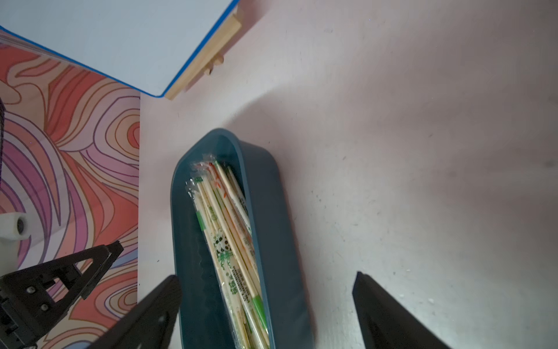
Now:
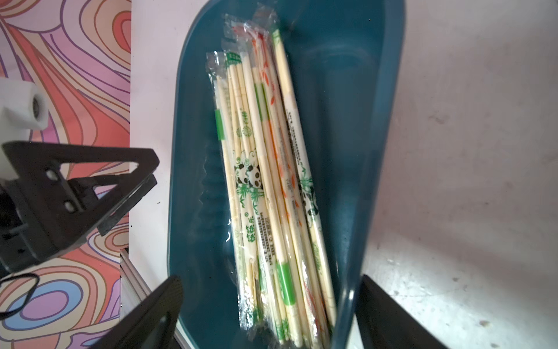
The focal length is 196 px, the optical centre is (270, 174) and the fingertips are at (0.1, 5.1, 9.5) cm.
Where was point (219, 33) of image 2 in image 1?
[188, 170]
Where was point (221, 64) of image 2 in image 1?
[195, 184]
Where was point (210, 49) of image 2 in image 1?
[187, 179]
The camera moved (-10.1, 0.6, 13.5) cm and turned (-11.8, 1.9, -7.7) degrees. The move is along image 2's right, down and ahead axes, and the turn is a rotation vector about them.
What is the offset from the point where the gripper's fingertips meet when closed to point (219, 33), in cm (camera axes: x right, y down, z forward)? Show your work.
In image 1: (188, 170)
Lens distortion: small, but non-square pixels can throw off triangulation
Estimated depth ≈ 15.6 cm
Right of the camera ≈ -4.1 cm
Down from the camera ≈ -10.5 cm
Offset = (right, down, depth) − fingertips = (-4.1, -10.5, 15.6) − (0.1, 5.1, 9.5) = (-4.2, -15.6, 6.1) cm
Is that point where the fingertips would close? no
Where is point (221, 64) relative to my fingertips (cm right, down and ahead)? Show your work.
In image 1: (195, 184)
Lens distortion: small, but non-square pixels can throw off triangulation
Estimated depth ≈ 17.2 cm
Right of the camera ≈ -4.4 cm
Down from the camera ≈ -9.0 cm
Offset = (right, down, depth) − fingertips = (-4.4, -9.0, 17.2) − (0.1, 5.1, 9.5) = (-4.5, -14.1, 7.7) cm
Is that point where the fingertips would close? no
